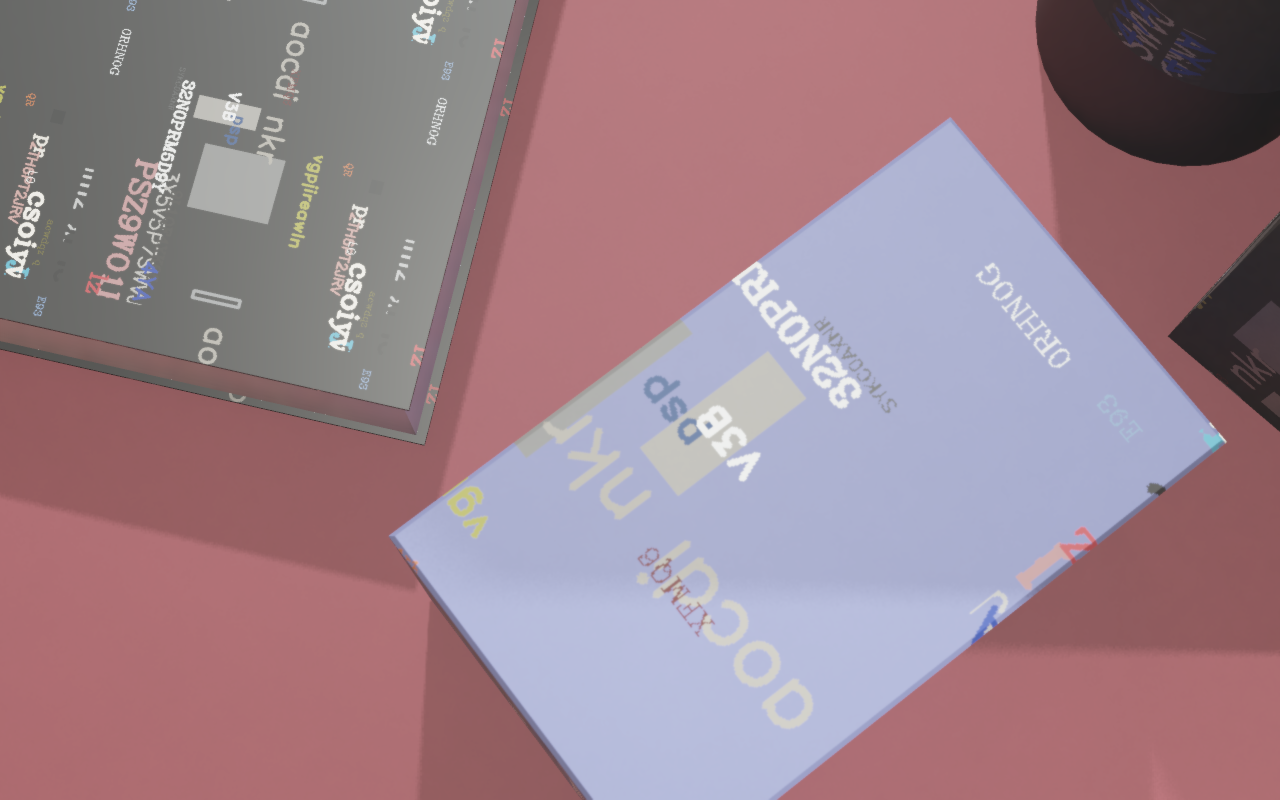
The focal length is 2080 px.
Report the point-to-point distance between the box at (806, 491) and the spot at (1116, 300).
about 114 millimeters
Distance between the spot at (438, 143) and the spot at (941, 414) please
about 113 millimeters
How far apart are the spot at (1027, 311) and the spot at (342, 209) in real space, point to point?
about 129 millimeters
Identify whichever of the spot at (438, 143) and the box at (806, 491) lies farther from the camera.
the spot at (438, 143)
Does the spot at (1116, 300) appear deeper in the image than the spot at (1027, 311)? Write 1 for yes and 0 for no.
1
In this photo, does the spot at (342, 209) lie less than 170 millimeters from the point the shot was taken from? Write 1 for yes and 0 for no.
0
